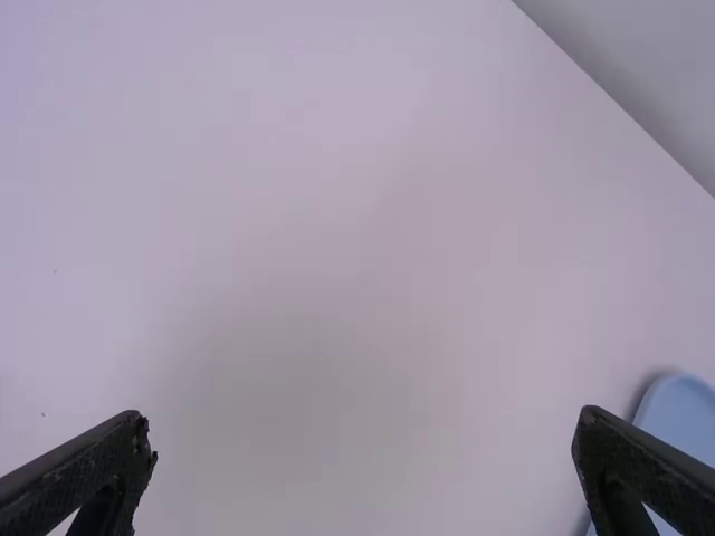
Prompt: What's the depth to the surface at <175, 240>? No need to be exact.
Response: 21 centimetres

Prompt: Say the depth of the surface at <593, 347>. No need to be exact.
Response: 29 centimetres

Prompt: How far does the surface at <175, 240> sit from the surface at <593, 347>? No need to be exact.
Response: 26 centimetres

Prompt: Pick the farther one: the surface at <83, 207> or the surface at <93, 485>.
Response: the surface at <83, 207>

